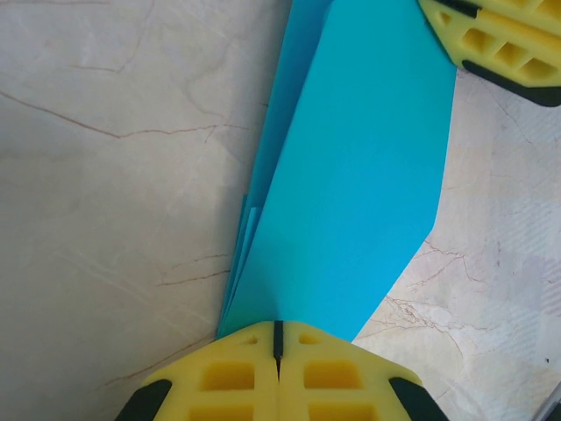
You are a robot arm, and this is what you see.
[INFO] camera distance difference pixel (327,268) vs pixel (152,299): 0.029 m
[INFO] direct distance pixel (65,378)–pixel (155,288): 0.022 m
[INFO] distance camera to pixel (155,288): 0.074 m
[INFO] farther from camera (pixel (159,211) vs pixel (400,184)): pixel (400,184)
